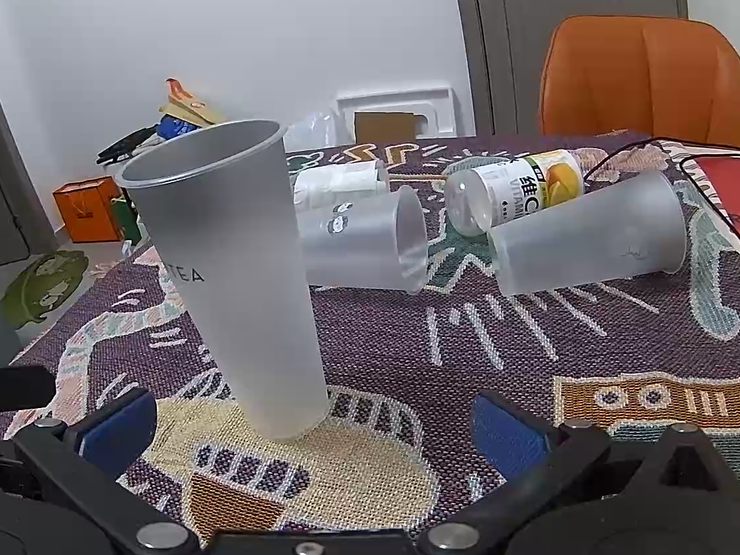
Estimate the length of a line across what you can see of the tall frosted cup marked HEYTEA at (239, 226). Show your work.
Real size ≈ 16.8 cm
Endpoints: (189, 132), (325, 385)
Size in pixels = √((325 - 189)² + (385 - 132)²) = 287 px
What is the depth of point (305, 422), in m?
0.297
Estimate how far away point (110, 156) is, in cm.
211.8
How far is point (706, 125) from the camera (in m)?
0.669
